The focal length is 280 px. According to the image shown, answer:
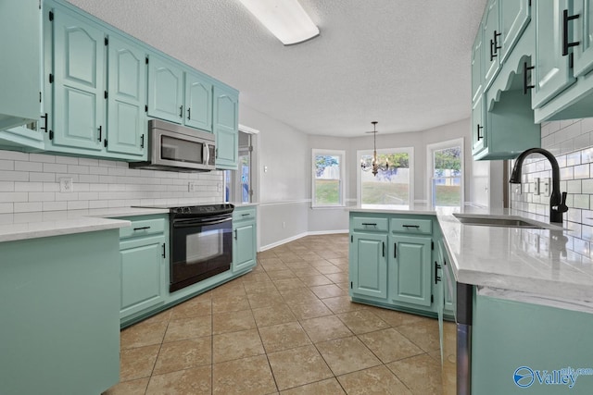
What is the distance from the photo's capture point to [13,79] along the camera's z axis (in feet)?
3.62

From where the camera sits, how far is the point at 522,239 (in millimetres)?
1074

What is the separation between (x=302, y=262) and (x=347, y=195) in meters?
3.25

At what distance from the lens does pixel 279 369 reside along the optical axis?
168 cm

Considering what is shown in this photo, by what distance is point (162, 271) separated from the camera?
96.2 inches

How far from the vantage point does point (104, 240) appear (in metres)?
1.39

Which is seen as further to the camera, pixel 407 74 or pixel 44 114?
pixel 407 74

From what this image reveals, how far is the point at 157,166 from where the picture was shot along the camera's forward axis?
2.84m

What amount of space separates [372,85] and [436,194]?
11.2 ft

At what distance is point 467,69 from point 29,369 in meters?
4.17

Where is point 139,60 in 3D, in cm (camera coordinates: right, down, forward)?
(-143, -125, 253)

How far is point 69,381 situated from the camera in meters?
1.28

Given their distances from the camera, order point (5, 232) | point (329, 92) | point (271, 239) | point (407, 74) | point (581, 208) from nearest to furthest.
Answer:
point (5, 232), point (581, 208), point (407, 74), point (329, 92), point (271, 239)

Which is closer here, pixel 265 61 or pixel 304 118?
pixel 265 61

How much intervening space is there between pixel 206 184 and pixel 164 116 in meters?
1.14

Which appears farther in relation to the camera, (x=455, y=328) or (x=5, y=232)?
(x=5, y=232)

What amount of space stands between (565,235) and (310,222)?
5.60 m

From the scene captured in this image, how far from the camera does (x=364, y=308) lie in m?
2.54

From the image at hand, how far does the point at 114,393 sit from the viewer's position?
148cm

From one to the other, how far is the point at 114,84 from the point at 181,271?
5.65 feet

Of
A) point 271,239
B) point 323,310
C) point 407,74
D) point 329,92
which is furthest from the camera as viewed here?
point 271,239

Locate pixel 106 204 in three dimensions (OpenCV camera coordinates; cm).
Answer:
(-176, 7, 257)

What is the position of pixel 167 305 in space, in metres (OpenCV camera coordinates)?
(-1.17, 0.98, 2.52)
